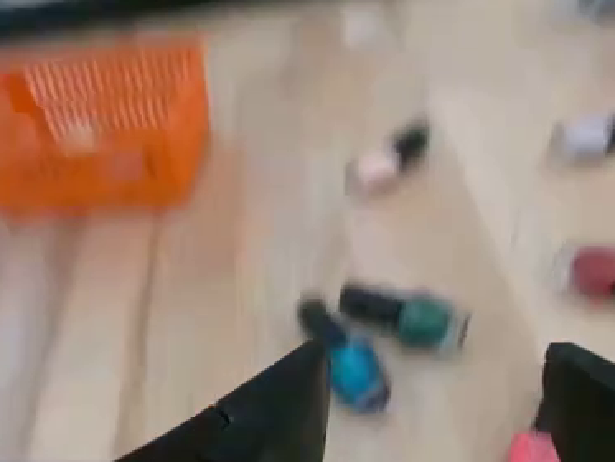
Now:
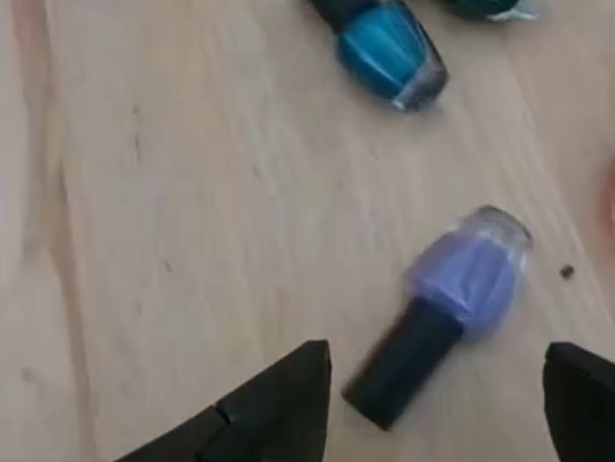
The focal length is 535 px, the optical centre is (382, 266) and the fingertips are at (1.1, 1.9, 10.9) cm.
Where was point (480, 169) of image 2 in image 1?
[413, 456]
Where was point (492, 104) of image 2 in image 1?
[426, 407]
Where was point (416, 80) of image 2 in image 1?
[367, 394]
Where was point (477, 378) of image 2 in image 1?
out of view
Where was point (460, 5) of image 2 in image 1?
[406, 339]
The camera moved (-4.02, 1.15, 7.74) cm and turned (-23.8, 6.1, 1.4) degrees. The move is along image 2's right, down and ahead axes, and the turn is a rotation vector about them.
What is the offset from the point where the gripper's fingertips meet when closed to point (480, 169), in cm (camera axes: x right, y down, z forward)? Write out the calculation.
In image 1: (413, 456)
Lens distortion: small
Without the rotation = (413, 456) rotated by (23.8, -6.1, -1.4) degrees = (357, 226)
Shift in x = 357 - 480 = -123 px
Pixels from centre = 357 - 382 = -25 px
Depth = (focal length * move right - pixels from centre * move ahead) / shift = (535 * (-4.02) - (-25) * 7.74) / (-123) = (-2150.7 - (-193.5)) / (-123) = -1957.2 / (-123) = 15.9 cm
Right of the camera = (x - centre x) * depth / focal length = (480 - 382) * 15.9 / 535 = 2.9 cm
Down from the camera = (y - centre y) * depth / focal length = (169 - 266) * 15.9 / 535 = -2.9 cm
From the fingertips = (right, down, depth) - fingertips = (2.9, -2.9, 15.9) - (1.1, 1.9, 10.9) = (1.8, -4.8, 5.0) cm
Would closing now pinch that exact spot? no
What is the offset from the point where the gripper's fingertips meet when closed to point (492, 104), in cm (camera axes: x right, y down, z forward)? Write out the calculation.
In image 1: (426, 407)
Lens distortion: small
Without the rotation = (426, 407) rotated by (23.8, -6.1, -1.4) degrees = (368, 180)
Shift in x = 368 - 492 = -124 px
Pixels from centre = 368 - 382 = -14 px
Depth = (focal length * move right - pixels from centre * move ahead) / shift = (535 * (-4.02) - (-14) * 7.74) / (-124) = (-2150.7 - (-108.36)) / (-124) = -2042.34 / (-124) = 16.5 cm
Right of the camera = (x - centre x) * depth / focal length = (492 - 382) * 16.5 / 535 = 3.4 cm
Down from the camera = (y - centre y) * depth / focal length = (104 - 266) * 16.5 / 535 = -5.0 cm
From the fingertips = (right, down, depth) - fingertips = (3.4, -5.0, 16.5) - (1.1, 1.9, 10.9) = (2.3, -6.9, 5.6) cm
Would closing now pinch that exact spot? no
